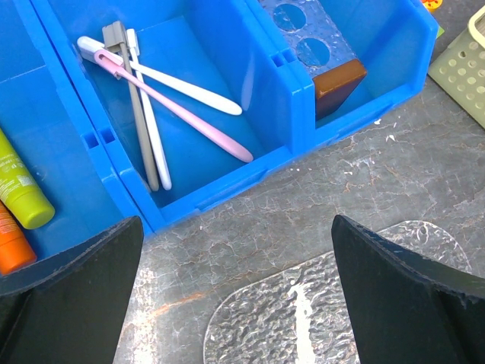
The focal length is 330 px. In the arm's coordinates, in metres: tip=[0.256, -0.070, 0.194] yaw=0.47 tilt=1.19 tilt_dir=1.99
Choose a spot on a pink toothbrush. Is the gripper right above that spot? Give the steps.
Pink toothbrush: pixel (104, 59)
Going straight down, the gripper lands at: (215, 258)
Offset right in the picture: about -0.117 m
Offset up in the picture: about 0.191 m
Picture right, in the arm's axes = (cos(yaw), sin(yaw)) = (cos(0.47), sin(0.47)) = (0.892, 0.453)
Picture up, in the arm's axes = (-sin(yaw), cos(yaw)) = (-0.453, 0.892)
Move = offset right * picture right + offset up * picture up = -0.117 * (0.892, 0.453) + 0.191 * (-0.453, 0.892) = (-0.191, 0.117) m
Target = tip + move = (0.256, -0.070) + (-0.191, 0.117) = (0.065, 0.047) m
Length of the move = sqrt((-0.191)^2 + 0.117^2) = 0.224 m
Lined up (within 0.02 m)? 0.224 >= 0.02, so no
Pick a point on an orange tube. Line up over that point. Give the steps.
Orange tube: pixel (6, 245)
Going straight down, the gripper lands at: (215, 258)
Offset right in the picture: about -0.178 m
Offset up in the picture: about 0.006 m
Picture right, in the arm's axes = (cos(yaw), sin(yaw)) = (cos(0.47), sin(0.47)) = (0.892, 0.453)
Picture up, in the arm's axes = (-sin(yaw), cos(yaw)) = (-0.453, 0.892)
Move = offset right * picture right + offset up * picture up = -0.178 * (0.892, 0.453) + 0.006 * (-0.453, 0.892) = (-0.161, -0.075) m
Target = tip + move = (0.256, -0.070) + (-0.161, -0.075) = (0.095, -0.145) m
Length of the move = sqrt((-0.161)^2 + (-0.075)^2) = 0.178 m
Lined up already (within 0.02 m)? 0.178 >= 0.02, so no
